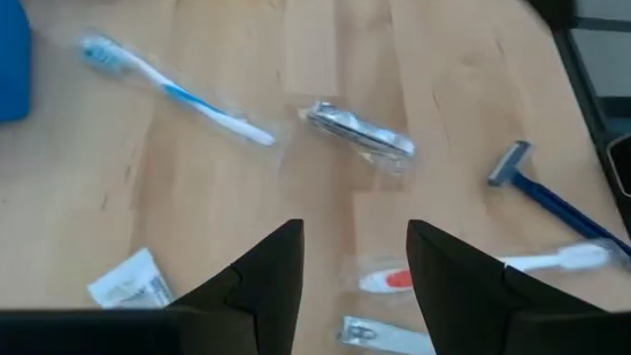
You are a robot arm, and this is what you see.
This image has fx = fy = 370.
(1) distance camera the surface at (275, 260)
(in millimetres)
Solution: 80 millimetres
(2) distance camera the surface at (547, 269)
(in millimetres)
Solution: 233 millimetres
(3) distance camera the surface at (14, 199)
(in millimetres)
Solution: 234 millimetres
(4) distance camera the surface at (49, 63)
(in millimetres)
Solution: 278 millimetres
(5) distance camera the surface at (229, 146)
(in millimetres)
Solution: 260 millimetres
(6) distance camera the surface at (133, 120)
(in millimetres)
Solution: 263 millimetres
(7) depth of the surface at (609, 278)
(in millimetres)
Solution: 240 millimetres
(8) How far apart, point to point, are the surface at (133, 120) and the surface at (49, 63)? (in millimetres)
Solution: 84 millimetres
